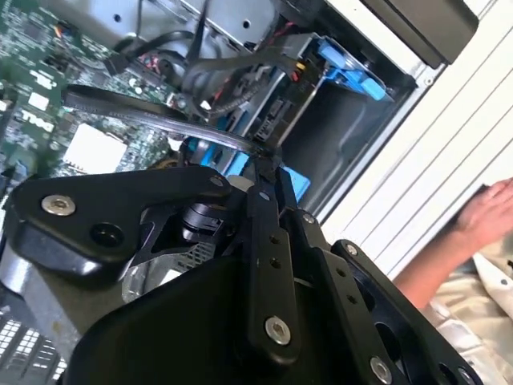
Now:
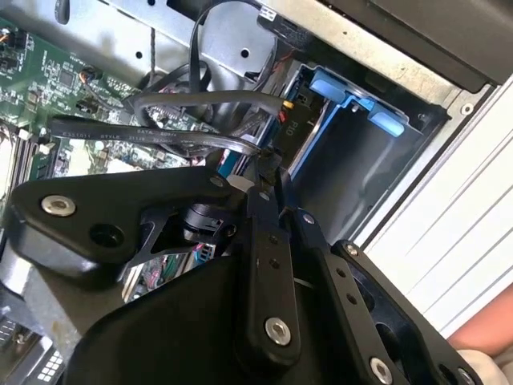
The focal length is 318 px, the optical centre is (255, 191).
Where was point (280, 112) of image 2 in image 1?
[294, 73]
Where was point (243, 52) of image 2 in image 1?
[244, 23]
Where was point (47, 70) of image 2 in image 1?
[9, 18]
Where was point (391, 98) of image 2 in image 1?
[376, 68]
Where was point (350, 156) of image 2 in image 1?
[322, 127]
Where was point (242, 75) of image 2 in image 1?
[242, 44]
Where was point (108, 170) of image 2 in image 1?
[75, 136]
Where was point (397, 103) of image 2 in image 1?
[379, 73]
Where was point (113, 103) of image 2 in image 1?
[87, 63]
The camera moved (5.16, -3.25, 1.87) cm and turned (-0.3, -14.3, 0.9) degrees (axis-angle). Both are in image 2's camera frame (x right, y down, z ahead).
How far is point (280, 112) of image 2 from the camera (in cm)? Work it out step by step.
Same point in image 1: (294, 73)
Lens distortion: small
Without the rotation = (294, 73) rotated by (0.3, 14.3, -0.9) degrees = (377, 62)
Disparity in x = 377 - 280 = 97 px
Pixels from centre = 377 - 255 = 122 px
Depth = (focal length * move right - pixels from centre * move ahead) / disparity = (318 * 5.16 - 122 * 1.87) / 97 = (1640.88 - 228.14) / 97 = 1412.74 / 97 = 14.6 cm
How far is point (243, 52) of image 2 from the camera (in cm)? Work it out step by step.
Same point in image 1: (244, 23)
Lens distortion: small
Without the rotation = (244, 23) rotated by (0.3, 14.3, -0.9) degrees = (322, 17)
Disparity in x = 322 - 243 = 79 px
Pixels from centre = 322 - 255 = 67 px
Depth = (focal length * move right - pixels from centre * move ahead) / disparity = (318 * 5.16 - 67 * 1.87) / 79 = (1640.88 - 125.29) / 79 = 1515.59 / 79 = 19.2 cm
